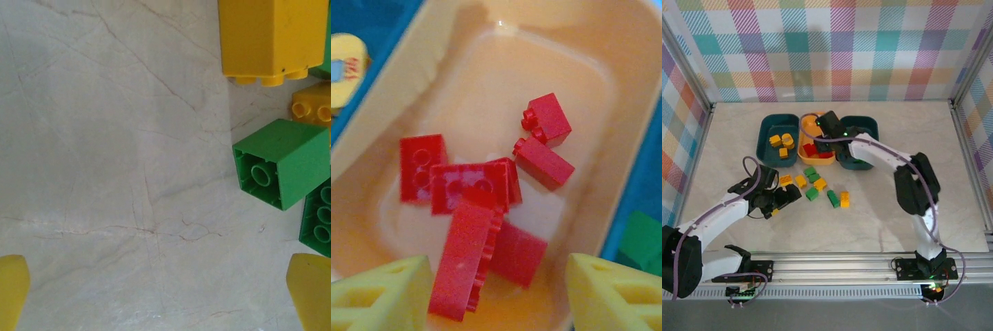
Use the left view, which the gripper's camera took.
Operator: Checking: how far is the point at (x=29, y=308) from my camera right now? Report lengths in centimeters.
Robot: about 12.2 centimeters
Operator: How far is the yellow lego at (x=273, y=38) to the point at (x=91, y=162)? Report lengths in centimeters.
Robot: about 8.9 centimeters
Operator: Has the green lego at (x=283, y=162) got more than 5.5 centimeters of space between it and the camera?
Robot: yep
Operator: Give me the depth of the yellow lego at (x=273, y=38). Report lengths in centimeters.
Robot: about 10.5 centimeters
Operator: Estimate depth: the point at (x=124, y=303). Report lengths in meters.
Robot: about 0.149 meters
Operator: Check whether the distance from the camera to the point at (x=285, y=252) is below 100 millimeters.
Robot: nope
